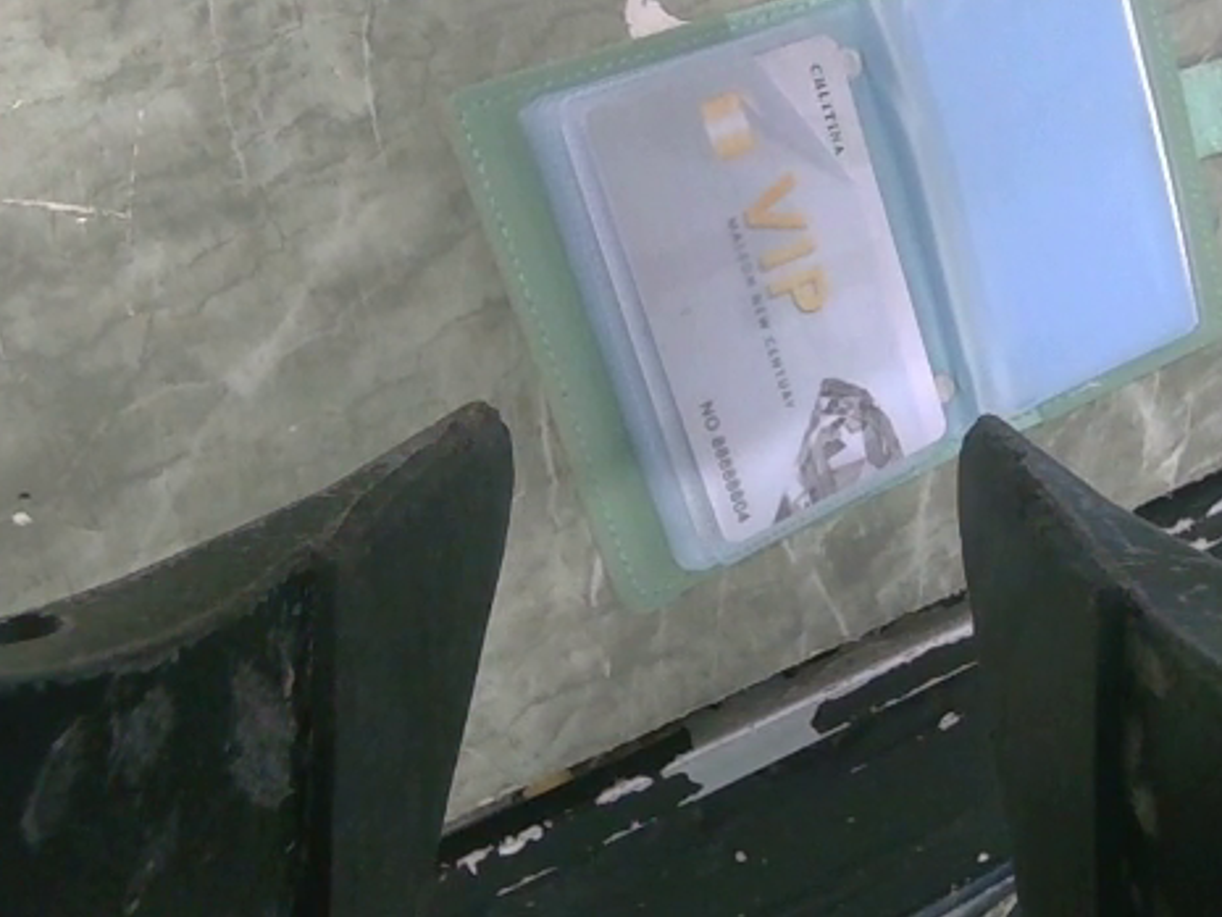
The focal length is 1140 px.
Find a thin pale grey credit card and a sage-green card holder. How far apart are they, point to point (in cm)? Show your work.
Thin pale grey credit card: at (729, 161), depth ~ 21.1 cm
Sage-green card holder: at (847, 214), depth ~ 22.2 cm
Offset in the image plane ~ 2.4 cm
Depth offset = 22.2 - 21.1 = 1.1 cm
Distance = sqrt(offset in the image plane**2 + depth offset**2) = sqrt(2.4**2 + 1.1**2) = 2.6 cm
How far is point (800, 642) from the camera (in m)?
0.240
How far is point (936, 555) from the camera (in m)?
0.251
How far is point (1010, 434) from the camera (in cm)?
13.2
